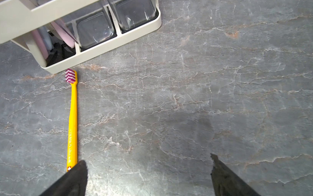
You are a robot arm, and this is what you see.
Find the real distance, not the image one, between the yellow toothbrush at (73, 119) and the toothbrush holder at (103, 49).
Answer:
0.121 metres
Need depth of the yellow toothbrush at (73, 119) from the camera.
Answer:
0.194 metres
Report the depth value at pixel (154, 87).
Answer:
0.204 metres
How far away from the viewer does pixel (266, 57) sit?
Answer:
0.202 metres
